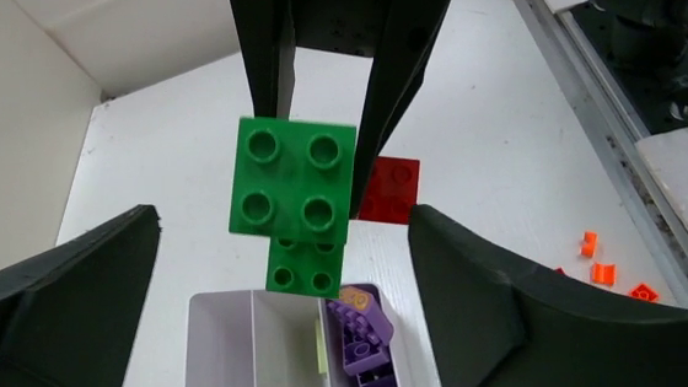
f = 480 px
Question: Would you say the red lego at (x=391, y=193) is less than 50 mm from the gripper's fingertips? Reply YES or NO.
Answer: NO.

